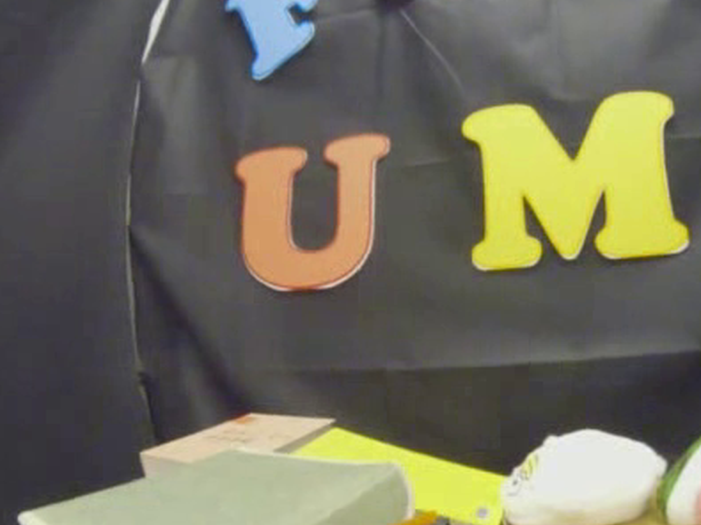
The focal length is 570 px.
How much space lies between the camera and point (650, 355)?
2.464 ft

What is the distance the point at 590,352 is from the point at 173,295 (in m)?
0.774

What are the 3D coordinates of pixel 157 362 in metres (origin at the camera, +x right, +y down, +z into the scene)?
(-0.416, 0.215, 1.112)

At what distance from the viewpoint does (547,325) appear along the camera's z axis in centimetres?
82.7

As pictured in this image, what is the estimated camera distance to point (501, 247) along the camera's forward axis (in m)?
0.870

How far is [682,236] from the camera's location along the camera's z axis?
2.442ft

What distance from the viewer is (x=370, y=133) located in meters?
0.988

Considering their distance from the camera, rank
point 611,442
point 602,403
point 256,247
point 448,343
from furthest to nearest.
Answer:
point 256,247 → point 448,343 → point 602,403 → point 611,442

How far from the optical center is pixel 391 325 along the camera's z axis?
93.3 cm

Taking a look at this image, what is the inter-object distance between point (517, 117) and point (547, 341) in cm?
41.5

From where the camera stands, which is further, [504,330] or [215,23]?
[215,23]

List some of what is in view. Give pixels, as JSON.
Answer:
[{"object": "storage box", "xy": [215, 524]}]

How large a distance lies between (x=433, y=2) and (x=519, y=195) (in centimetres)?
46.6

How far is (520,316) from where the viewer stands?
0.847 meters

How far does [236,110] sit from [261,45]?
0.163m

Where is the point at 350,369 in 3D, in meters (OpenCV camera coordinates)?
(-0.006, 0.202, 0.958)

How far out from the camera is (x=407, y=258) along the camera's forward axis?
3.062 feet

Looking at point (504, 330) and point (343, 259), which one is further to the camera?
point (343, 259)
